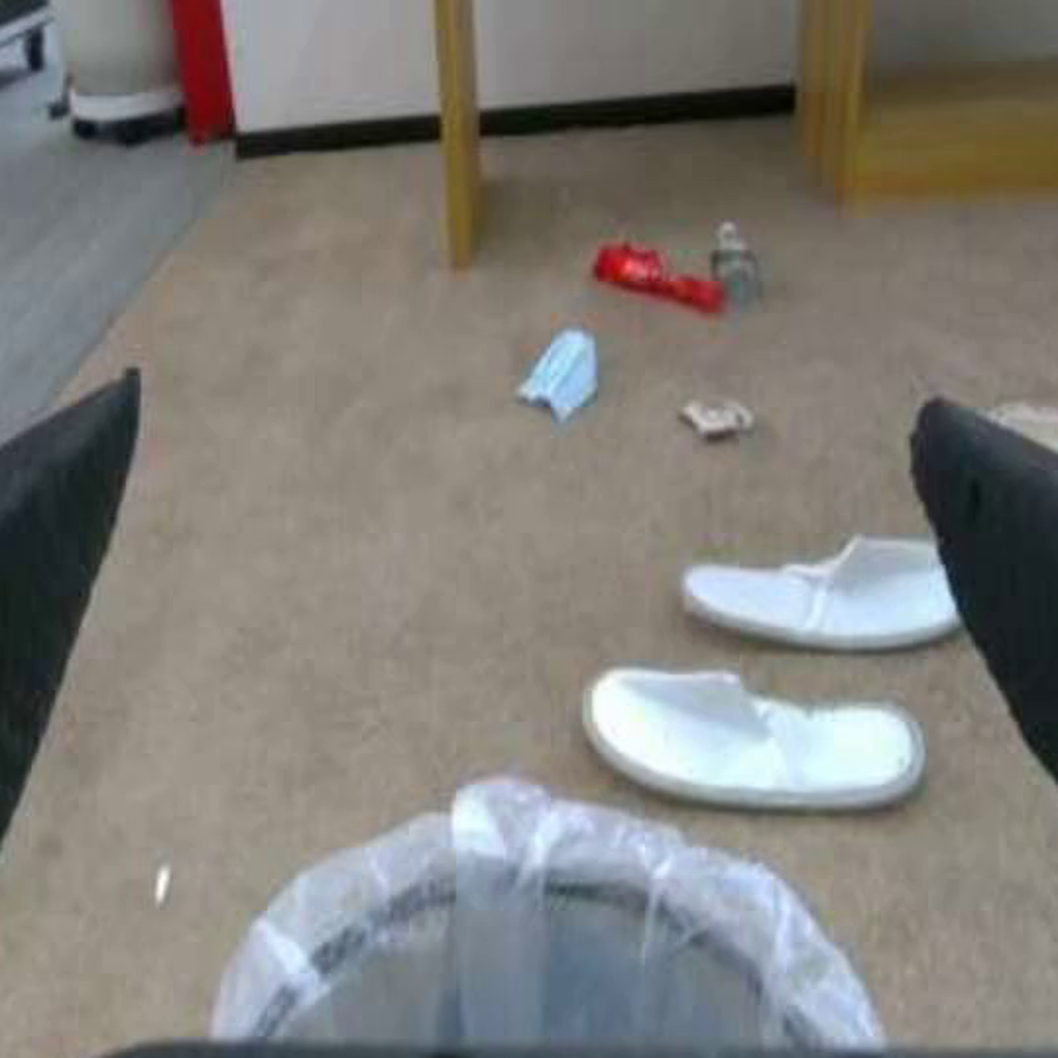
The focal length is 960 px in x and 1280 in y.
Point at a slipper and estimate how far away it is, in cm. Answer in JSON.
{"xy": [689, 734], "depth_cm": 76.0}
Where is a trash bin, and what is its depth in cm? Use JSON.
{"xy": [526, 917], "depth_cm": 37.8}
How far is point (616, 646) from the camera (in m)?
0.877
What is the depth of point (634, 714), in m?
0.778
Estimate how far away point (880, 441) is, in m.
1.075
